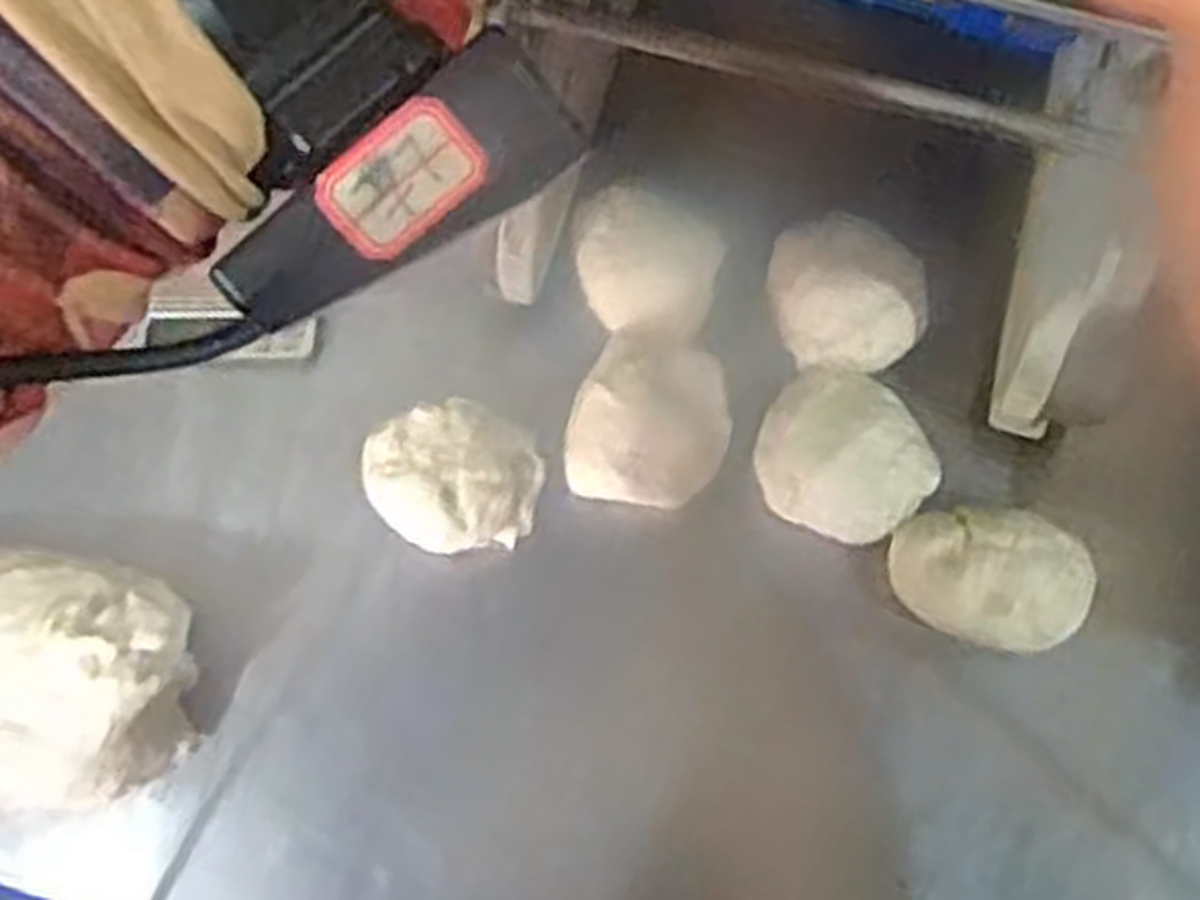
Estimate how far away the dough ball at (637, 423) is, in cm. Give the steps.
Endpoints: (647, 332), (647, 514)
Actual size ~ 7.7 cm
Size in the image = 514 - 332 = 182 px
Focal length ~ 1370 px
Depth = focal length * actual size / size in the image = 1370 * 7.7 / 182 = 58.0 cm
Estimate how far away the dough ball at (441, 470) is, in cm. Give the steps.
Endpoints: (358, 477), (546, 477)
Actual size ~ 7.7 cm
Size in the image = 546 - 358 = 188 px
Depth = focal length * actual size / size in the image = 1370 * 7.7 / 188 = 56.1 cm
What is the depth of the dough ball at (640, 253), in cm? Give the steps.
Endpoints: (572, 247), (729, 247)
Actual size ~ 6.9 cm
Size in the image = 729 - 572 = 157 px
Depth = focal length * actual size / size in the image = 1370 * 6.9 / 157 = 60.2 cm
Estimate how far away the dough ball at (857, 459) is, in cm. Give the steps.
Endpoints: (751, 461), (940, 461)
Actual size ~ 7.9 cm
Size in the image = 940 - 751 = 189 px
Depth = focal length * actual size / size in the image = 1370 * 7.9 / 189 = 57.3 cm
